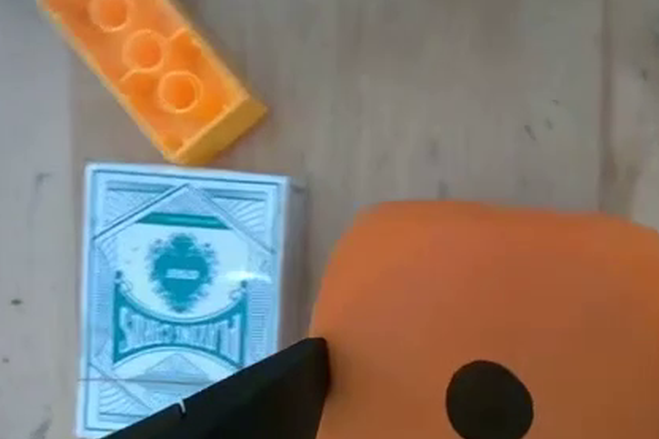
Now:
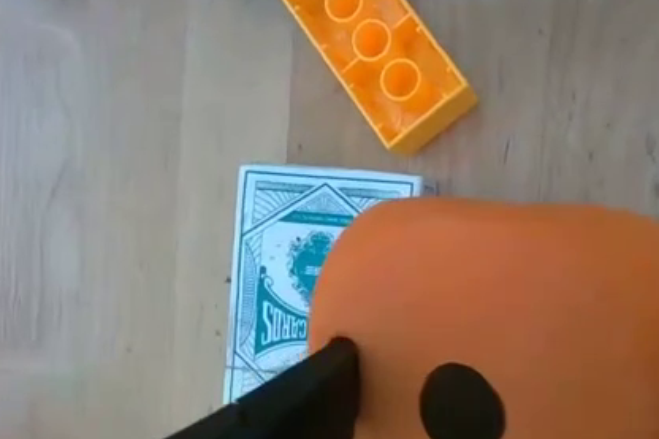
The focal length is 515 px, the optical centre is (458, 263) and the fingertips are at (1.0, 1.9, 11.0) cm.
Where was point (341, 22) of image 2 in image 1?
[111, 32]
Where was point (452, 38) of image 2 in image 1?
[232, 53]
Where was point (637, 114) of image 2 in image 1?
[421, 123]
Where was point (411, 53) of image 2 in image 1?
[189, 65]
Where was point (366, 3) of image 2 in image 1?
[137, 13]
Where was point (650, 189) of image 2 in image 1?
[437, 188]
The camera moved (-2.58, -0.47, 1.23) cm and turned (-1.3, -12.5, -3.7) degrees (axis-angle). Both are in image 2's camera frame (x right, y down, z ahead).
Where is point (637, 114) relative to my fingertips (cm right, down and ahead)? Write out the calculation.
Match in image 1: (421, 123)
Lens distortion: small
With the camera's turn undone = (421, 123) rotated by (1.3, 12.5, 3.7) degrees = (544, 110)
Shift in x = 544 − 637 = -93 px
Pixels from centre = 544 − 458 = 86 px
Depth = (focal length × move right − pixels from centre × move ahead) ÷ shift = (515 × (-2.58) − 86 × 1.23) ÷ (-93) = (-1328.7 − 105.78) ÷ (-93) = -1434.48 ÷ (-93) = 15.4 cm
Right of the camera = (x − centre x) × depth ÷ focal length = (637 − 458) × 15.4 ÷ 515 = 5.4 cm
Down from the camera = (y − centre y) × depth ÷ focal length = (114 − 263) × 15.4 ÷ 515 = -4.5 cm
From the fingertips = (right, down, depth) − fingertips = (5.4, -4.5, 15.4) − (1.0, 1.9, 11.0) = (4.4, -6.4, 4.4) cm
Would closing now pinch that exact spot? no
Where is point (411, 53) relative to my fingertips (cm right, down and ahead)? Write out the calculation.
Match in image 1: (189, 65)
Lens distortion: small
With the camera's turn undone = (189, 65) rotated by (1.3, 12.5, 3.7) degrees = (330, 56)
Shift in x = 330 − 411 = -81 px
Pixels from centre = 330 − 458 = -128 px
Depth = (focal length × move right − pixels from centre × move ahead) ÷ shift = (515 × (-2.58) − (-128) × 1.23) ÷ (-81) = (-1328.7 − (-157.44)) ÷ (-81) = -1171.26 ÷ (-81) = 14.5 cm
Right of the camera = (x − centre x) × depth ÷ focal length = (411 − 458) × 14.5 ÷ 515 = -1.3 cm
Down from the camera = (y − centre y) × depth ÷ focal length = (53 − 263) × 14.5 ÷ 515 = -5.9 cm
From the fingertips = (right, down, depth) − fingertips = (-1.3, -5.9, 14.5) − (1.0, 1.9, 11.0) = (-2.3, -7.8, 3.5) cm
Would closing now pinch that exact spot? no
